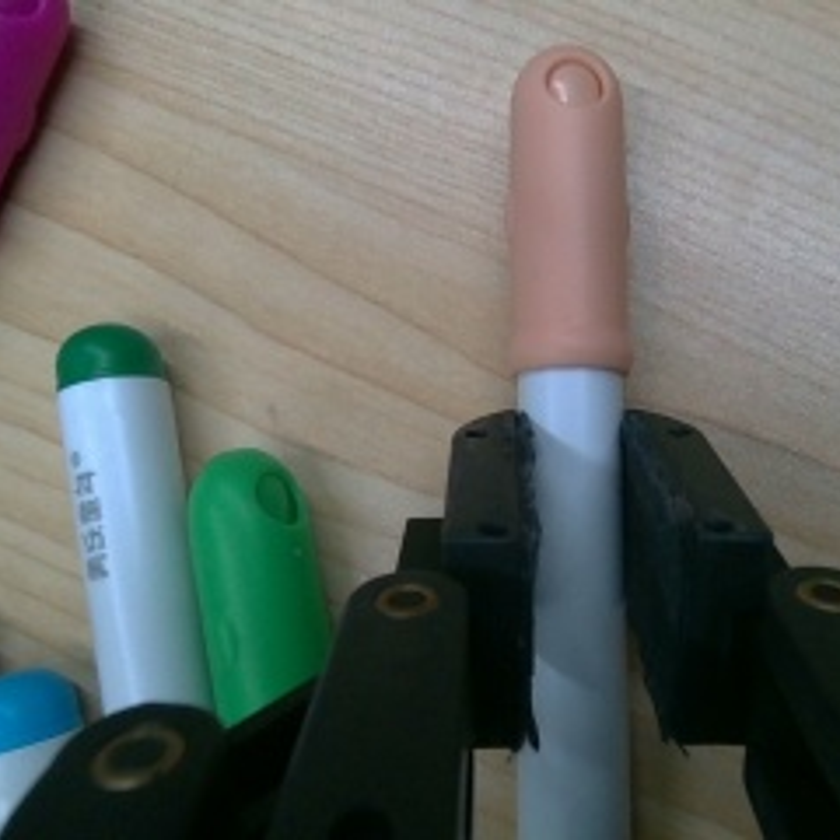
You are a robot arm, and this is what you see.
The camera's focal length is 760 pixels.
**Which side, left or right, should the arm veer to deliberately nudge the white marker at (117, 425)?**
left

**In image coordinates where x increases rightward, what sign, positive or negative, does the horizontal displacement from the peach cap at (565, 194) to the white marker at (117, 425) have?**
negative

**If I put my fingers on the right side of the peach cap at (565, 194), from the camera's view, are they between the peach cap at (565, 194) and the blue-capped marker at (19, 722)?**
no

**A curtain is raised over the photo from its bottom edge. Which of the blue-capped marker at (19, 722) or the peach cap at (565, 194) gets covered first?**
the blue-capped marker

